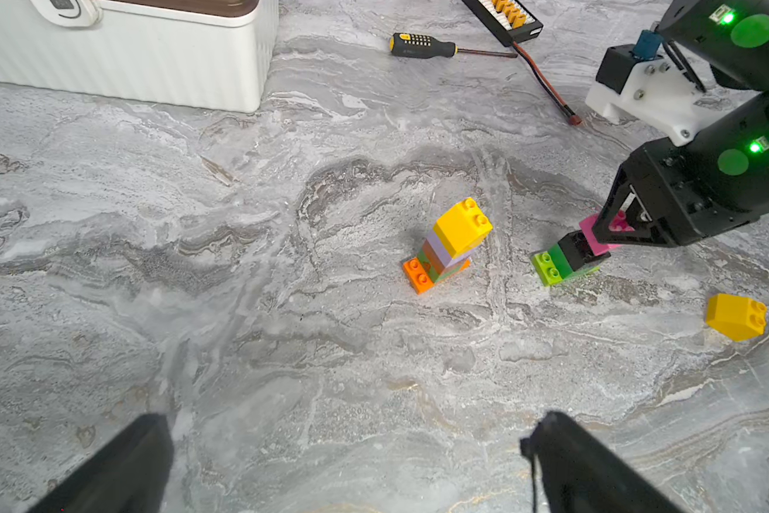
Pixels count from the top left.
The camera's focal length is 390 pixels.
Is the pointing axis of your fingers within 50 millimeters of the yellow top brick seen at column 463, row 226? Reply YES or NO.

NO

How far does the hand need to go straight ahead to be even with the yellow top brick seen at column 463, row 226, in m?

0.221 meters forward.

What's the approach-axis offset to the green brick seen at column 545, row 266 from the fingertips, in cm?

Estimated 27.7 centimeters.

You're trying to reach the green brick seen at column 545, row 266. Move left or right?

I'd say right.

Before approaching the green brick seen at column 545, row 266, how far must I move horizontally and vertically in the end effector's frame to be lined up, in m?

It's 0.197 meters right and 0.140 meters down.

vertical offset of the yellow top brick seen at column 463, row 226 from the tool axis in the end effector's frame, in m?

Shift 0.066 meters down.

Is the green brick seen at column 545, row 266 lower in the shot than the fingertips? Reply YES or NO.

NO.

